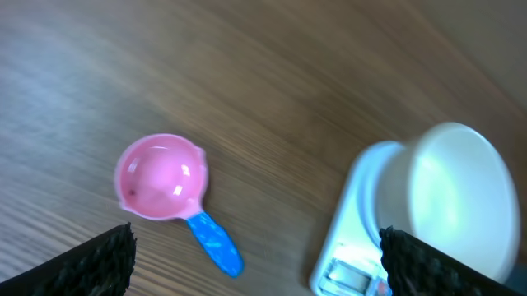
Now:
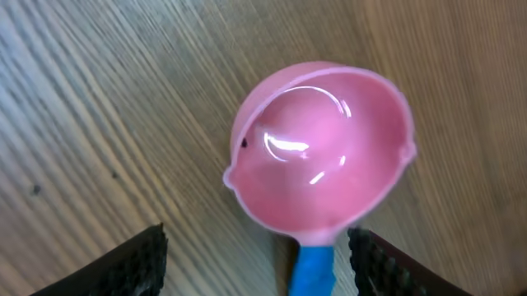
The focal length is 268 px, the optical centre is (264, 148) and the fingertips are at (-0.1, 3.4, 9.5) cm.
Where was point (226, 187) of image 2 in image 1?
[125, 210]
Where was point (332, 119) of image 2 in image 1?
[170, 161]
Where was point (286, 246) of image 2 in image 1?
[176, 223]
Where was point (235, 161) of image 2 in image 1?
[123, 198]
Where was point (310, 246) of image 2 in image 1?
[189, 216]
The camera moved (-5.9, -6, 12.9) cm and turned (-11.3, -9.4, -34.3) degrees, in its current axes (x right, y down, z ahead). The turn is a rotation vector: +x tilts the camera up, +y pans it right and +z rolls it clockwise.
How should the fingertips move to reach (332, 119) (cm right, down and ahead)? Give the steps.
In image 1: (170, 161)
Lens distortion: small
With the camera's turn undone = (170, 161) rotated by (11.3, 9.4, 34.3) degrees = (237, 69)
Shift in x = 237 - 332 = -95 px
Pixels from centre = 237 - 264 = -27 px
Depth = (focal length * move right - pixels from centre * move ahead) / shift = (268 * (-5.9) - (-27) * 12.9) / (-95) = (-1581.2 - (-348.3)) / (-95) = -1232.9 / (-95) = 13.0 cm
Right of the camera = (x - centre x) * depth / focal length = (332 - 264) * 13.0 / 268 = 3.3 cm
Down from the camera = (y - centre y) * depth / focal length = (119 - 148) * 13.0 / 268 = -1.4 cm
From the fingertips = (right, down, depth) - fingertips = (3.3, -1.4, 13.0) - (-0.1, 3.4, 9.5) = (3.4, -4.8, 3.5) cm
Would the fingertips close on that exact spot? no
